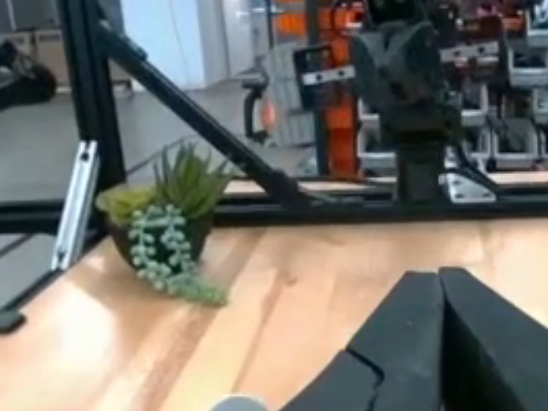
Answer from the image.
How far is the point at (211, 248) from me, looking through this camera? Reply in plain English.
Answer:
It's roughly 72.3 cm from the lens.
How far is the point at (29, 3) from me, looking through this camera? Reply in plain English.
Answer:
It's roughly 515.8 cm from the lens.
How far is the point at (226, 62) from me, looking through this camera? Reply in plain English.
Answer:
It's roughly 527.1 cm from the lens.
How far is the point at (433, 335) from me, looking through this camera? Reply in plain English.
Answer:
It's roughly 7.8 cm from the lens.
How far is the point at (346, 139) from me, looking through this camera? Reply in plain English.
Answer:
It's roughly 269.3 cm from the lens.
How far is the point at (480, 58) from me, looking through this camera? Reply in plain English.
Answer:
It's roughly 55.5 cm from the lens.
